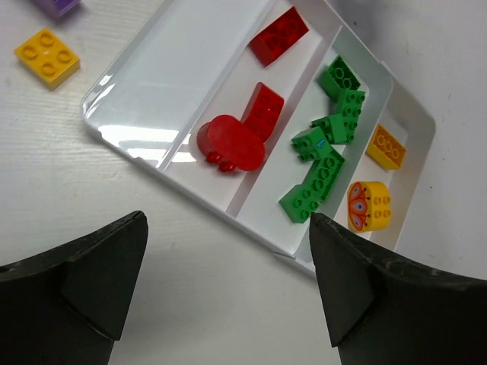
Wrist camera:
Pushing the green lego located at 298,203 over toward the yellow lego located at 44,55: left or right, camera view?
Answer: left
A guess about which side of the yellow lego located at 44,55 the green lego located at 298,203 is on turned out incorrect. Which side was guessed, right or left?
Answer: left
